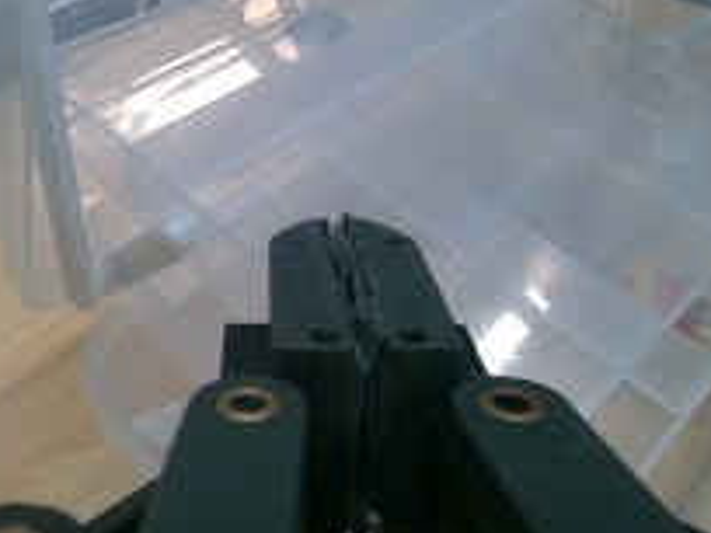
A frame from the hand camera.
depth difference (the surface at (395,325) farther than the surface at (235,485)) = 2.4 cm
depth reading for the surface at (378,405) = 8.2 cm
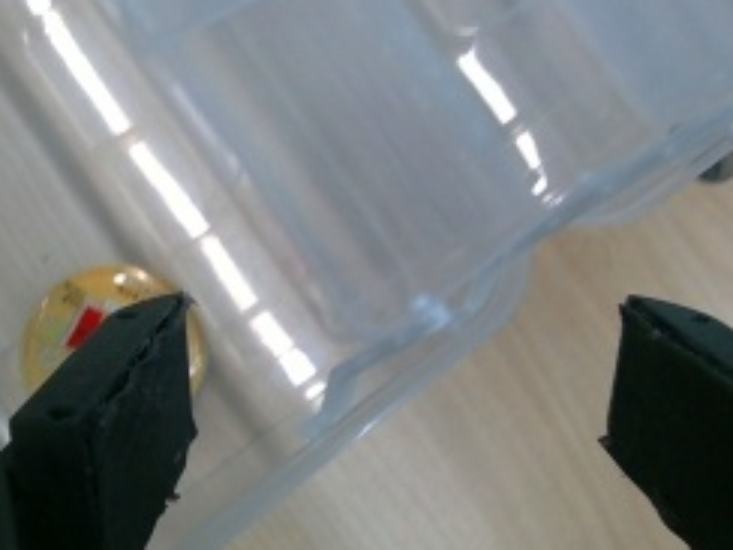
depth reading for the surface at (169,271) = 28.2 cm
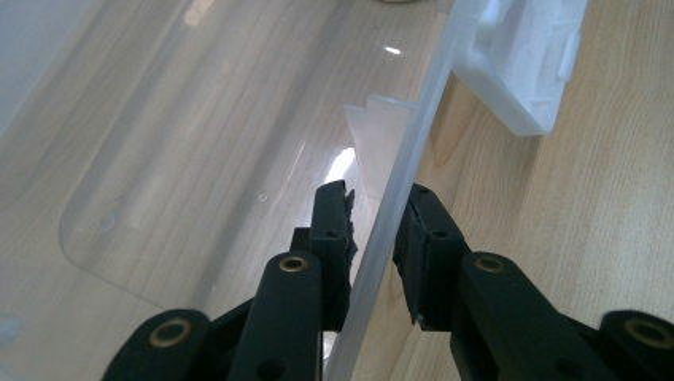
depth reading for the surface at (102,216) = 19.3 cm
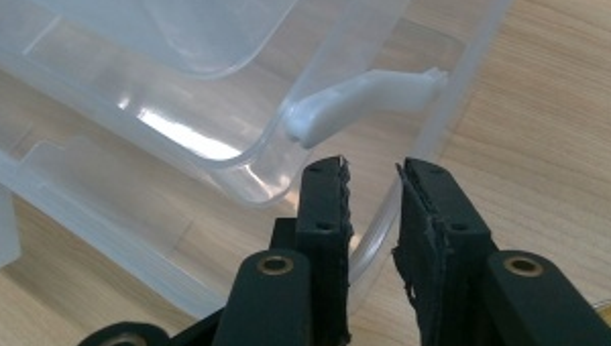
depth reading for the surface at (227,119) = 24.7 cm
